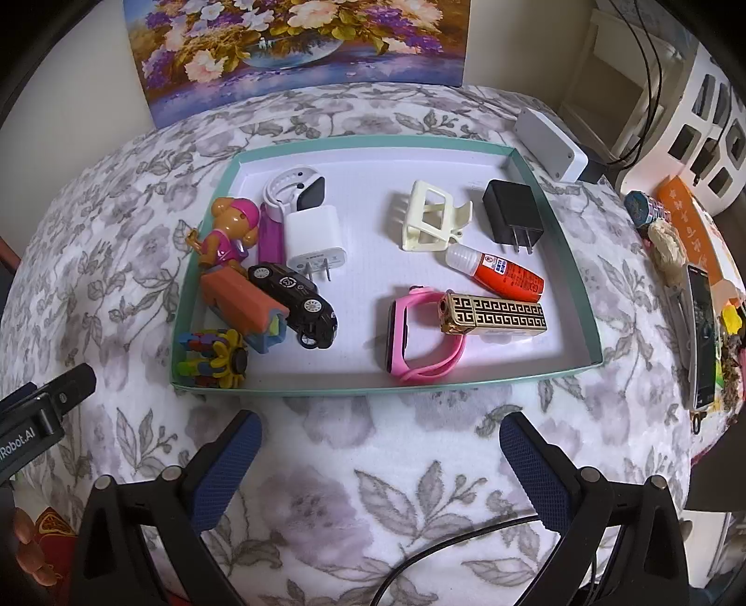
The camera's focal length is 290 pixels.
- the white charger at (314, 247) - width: 4.0 centimeters
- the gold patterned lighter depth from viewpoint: 16.1 centimeters
